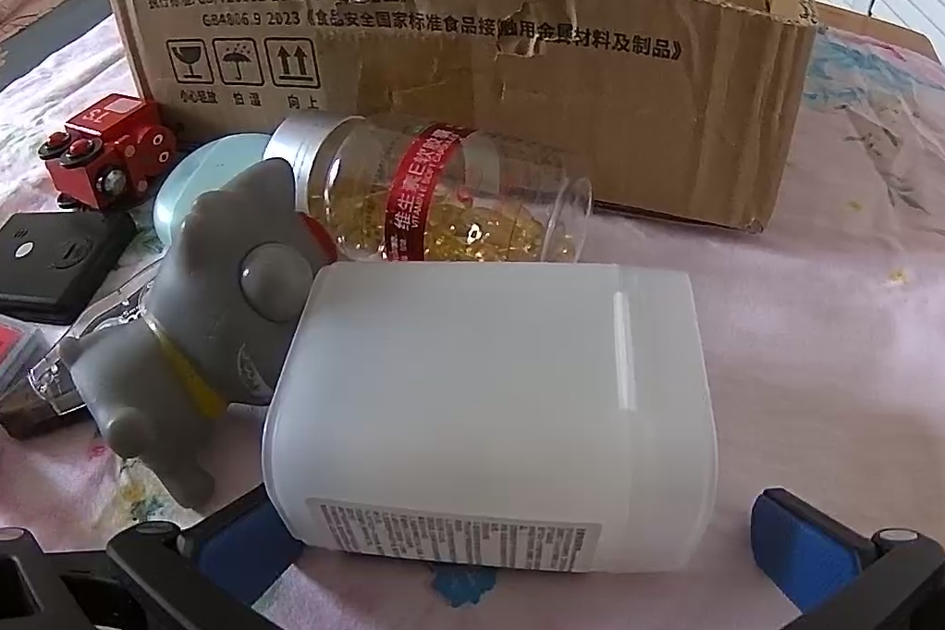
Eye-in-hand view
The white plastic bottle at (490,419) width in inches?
3.2 in
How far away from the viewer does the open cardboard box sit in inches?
7.8 in
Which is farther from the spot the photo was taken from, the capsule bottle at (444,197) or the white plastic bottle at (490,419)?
the capsule bottle
